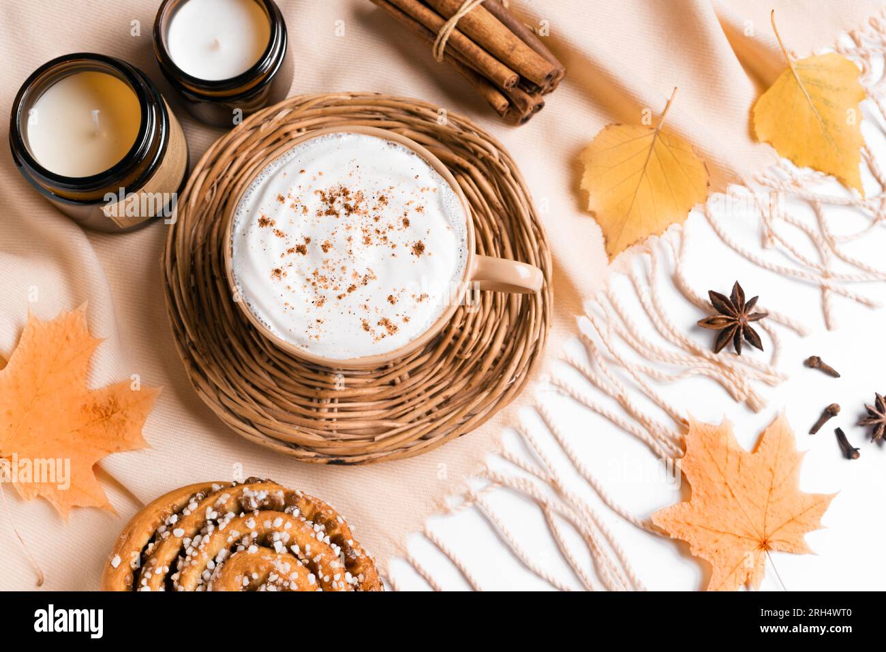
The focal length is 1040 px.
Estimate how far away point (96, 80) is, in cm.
45.4
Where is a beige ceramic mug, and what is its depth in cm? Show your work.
Position in the image: (471, 274)
Opposite edges: (224, 238), (543, 280)
Apparent size = sqrt((543 - 224)^2 + (280 - 238)^2) = 322 px
Real size: about 12.6 cm
Depth = focal length * real size / apparent size = 1040 * 12.6 / 322 = 40.7 cm
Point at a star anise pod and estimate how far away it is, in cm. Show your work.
Position in the image: (734, 320)
Opposite edges: (726, 296), (741, 353)
Apparent size = sqrt((741 - 726)^2 + (353 - 296)^2) = 59 px
Real size: about 2.9 cm
Depth = focal length * real size / apparent size = 1040 * 2.9 / 59 = 51.1 cm
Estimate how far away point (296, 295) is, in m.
0.406
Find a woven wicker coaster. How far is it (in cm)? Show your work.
Position in the image: (386, 391)
Opposite edges: (168, 308), (548, 295)
Apparent size = sqrt((548 - 168)^2 + (308 - 295)^2) = 380 px
Real size: about 16.8 cm
Depth = focal length * real size / apparent size = 1040 * 16.8 / 380 = 46.0 cm
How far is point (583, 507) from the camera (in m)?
0.492
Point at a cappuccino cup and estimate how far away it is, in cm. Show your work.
Position in the image: (357, 248)
Opposite edges: (227, 232), (540, 272)
Apparent size = sqrt((540 - 227)^2 + (272 - 232)^2) = 316 px
Real size: about 12.4 cm
Depth = focal length * real size / apparent size = 1040 * 12.4 / 316 = 40.8 cm
